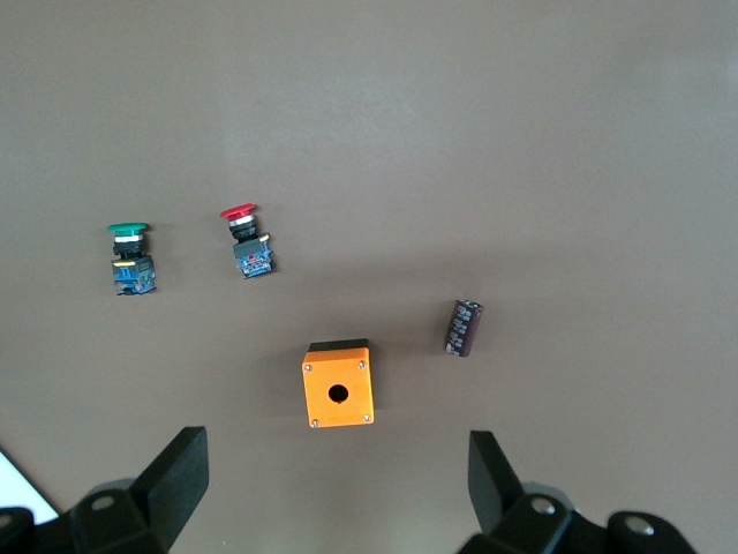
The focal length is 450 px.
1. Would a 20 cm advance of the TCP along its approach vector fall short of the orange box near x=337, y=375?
yes
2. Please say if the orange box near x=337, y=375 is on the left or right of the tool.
left
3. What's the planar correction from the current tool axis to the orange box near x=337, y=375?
left: 2.4 cm, down: 8.2 cm
